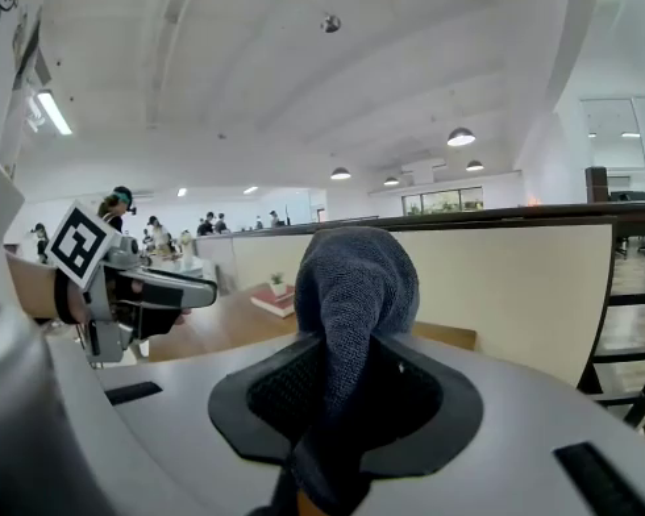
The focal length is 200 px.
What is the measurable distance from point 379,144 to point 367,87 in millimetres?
2104

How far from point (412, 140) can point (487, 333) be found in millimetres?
5498

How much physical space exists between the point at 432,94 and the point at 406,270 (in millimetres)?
4429

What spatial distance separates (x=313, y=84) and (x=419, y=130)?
9.231ft

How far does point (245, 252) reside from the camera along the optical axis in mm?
1251

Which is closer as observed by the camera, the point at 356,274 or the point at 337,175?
the point at 356,274

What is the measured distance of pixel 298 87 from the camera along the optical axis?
2.787 metres

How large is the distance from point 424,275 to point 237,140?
507.6 centimetres

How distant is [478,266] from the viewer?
362mm

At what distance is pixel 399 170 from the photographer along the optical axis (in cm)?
561.3

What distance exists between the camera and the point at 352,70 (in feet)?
7.730

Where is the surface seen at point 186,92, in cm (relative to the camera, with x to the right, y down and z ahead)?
(-256.8, -282.9, 252.1)

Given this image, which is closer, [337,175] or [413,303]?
[413,303]

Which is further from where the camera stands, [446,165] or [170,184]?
[446,165]

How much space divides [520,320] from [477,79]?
4.249 m

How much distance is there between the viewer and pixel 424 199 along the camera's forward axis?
533.2 centimetres

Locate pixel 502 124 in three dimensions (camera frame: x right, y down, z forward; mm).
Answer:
(4131, -3040, 2840)

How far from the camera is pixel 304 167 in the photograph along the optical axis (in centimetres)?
517.0

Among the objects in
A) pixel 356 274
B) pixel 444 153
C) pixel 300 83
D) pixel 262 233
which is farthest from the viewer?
pixel 444 153

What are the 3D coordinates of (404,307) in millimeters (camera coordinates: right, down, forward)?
(47, 30, 108)

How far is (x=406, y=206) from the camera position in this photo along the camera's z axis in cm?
580.5

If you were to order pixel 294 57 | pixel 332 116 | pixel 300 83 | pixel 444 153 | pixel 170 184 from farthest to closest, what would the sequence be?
pixel 444 153 → pixel 170 184 → pixel 332 116 → pixel 300 83 → pixel 294 57

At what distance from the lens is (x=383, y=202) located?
6136 mm
